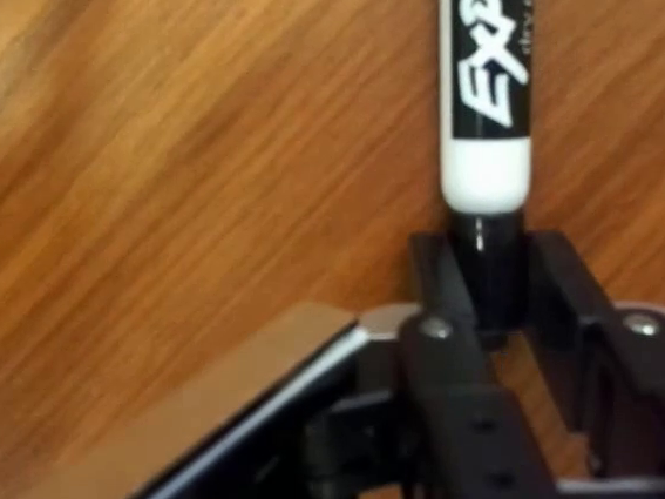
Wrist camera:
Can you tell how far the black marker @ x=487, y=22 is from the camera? Maybe 152mm.
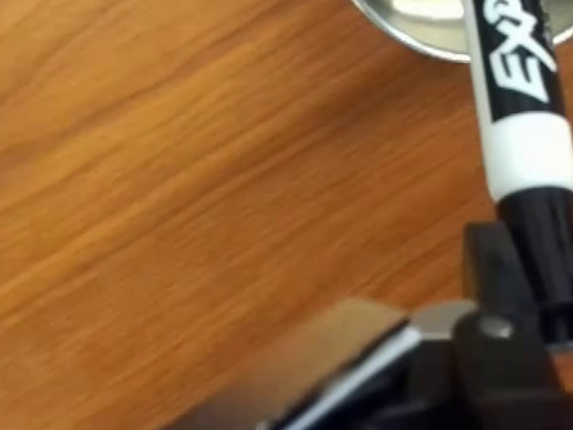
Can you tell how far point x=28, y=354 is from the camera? Maybe 385mm.
